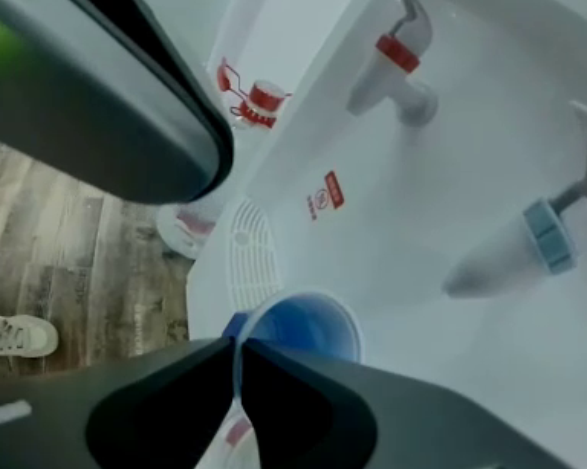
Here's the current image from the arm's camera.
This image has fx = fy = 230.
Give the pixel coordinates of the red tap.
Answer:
(x=401, y=55)
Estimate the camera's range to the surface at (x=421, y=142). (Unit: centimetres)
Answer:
14.0
